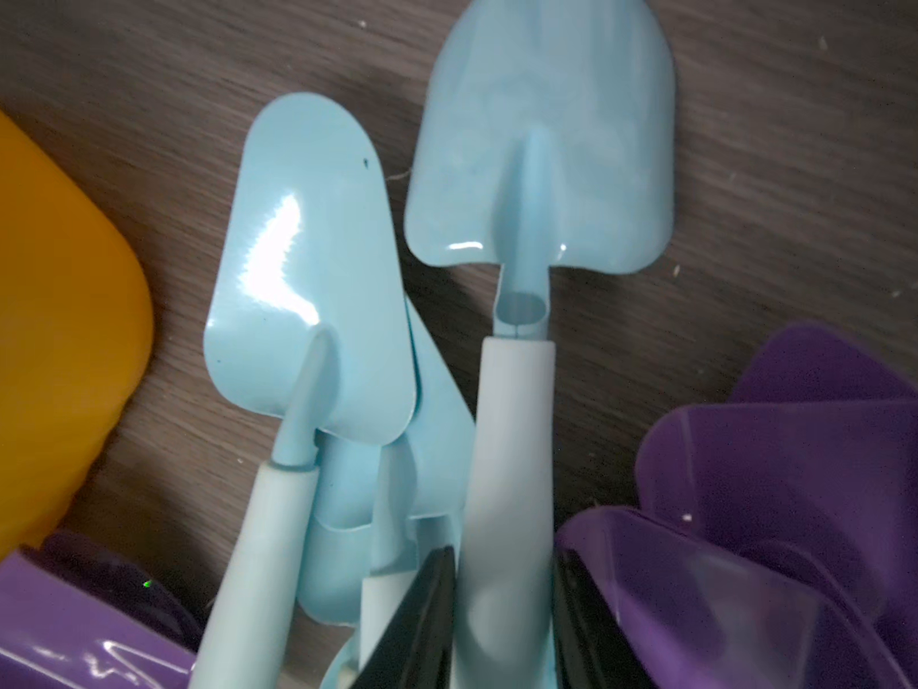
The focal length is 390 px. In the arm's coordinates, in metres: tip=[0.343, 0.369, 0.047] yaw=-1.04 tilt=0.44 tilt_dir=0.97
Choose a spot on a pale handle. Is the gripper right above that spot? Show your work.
Pale handle: pixel (241, 649)
Going straight down, the gripper lands at: (512, 567)
Error right in the image ≈ -0.077 m
Error up in the image ≈ -0.031 m
Image right, in the arm's axes = (cos(yaw), sin(yaw)) = (cos(-1.04), sin(-1.04)) = (0.506, -0.862)
Image up, in the arm's axes = (-sin(yaw), cos(yaw)) = (0.862, 0.506)
Move = error right × image right + error up × image up = -0.077 × (0.506, -0.862) + (-0.031) × (0.862, 0.506) = (-0.066, 0.051) m
New position = tip + move = (0.343, 0.369) + (-0.066, 0.051) = (0.277, 0.420) m
Length of the move = √((-0.066)² + 0.051²) = 0.083 m
Lined up (within 0.02 m)? 0.083 ≥ 0.02, so no
